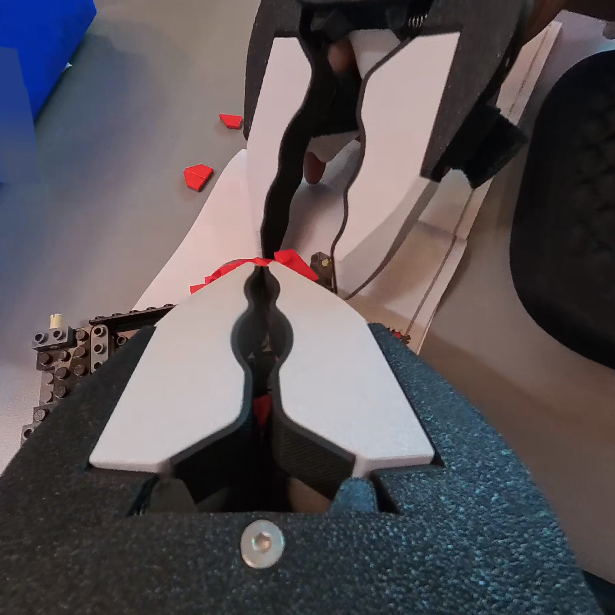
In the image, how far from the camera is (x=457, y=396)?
0.265 ft

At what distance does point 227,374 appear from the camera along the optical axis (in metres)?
0.08

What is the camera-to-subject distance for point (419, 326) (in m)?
0.17

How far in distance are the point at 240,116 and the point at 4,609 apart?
235 mm

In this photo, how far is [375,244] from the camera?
0.13m

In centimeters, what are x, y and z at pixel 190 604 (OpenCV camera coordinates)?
(-1.5, 3.6, 4.5)

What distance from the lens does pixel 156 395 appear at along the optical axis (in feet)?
0.24

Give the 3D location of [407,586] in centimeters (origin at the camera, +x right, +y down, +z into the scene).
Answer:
(1.2, 3.5, 4.9)

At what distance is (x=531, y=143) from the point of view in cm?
20.9

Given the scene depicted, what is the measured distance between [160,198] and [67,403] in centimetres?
15.4

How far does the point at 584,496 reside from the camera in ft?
0.51

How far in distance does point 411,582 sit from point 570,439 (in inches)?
5.69

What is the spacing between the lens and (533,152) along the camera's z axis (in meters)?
0.20

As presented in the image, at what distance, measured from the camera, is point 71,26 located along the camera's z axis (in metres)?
0.21

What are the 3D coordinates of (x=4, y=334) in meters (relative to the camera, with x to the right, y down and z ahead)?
(-0.153, 0.013, 0.164)
